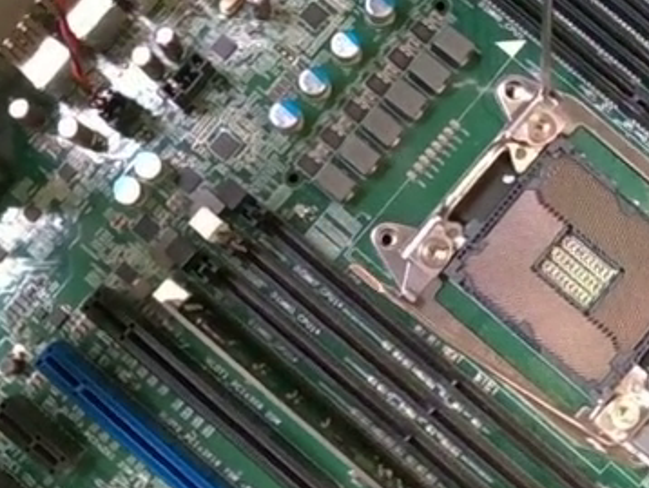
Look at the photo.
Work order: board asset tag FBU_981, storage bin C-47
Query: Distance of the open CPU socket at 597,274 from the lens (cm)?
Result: 20.2 cm
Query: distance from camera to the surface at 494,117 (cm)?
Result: 20.6 cm
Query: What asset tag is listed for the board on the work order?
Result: FBU_981
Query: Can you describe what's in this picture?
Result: It is a close-up of a green computer motherboard with a CPU socket, long memory and expansion slots, capacitors and other small components.
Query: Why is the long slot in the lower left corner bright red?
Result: That slot is blue, not red.
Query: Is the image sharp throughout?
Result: No, it looks somewhat soft, and fine details such as the small printed text are blurry.
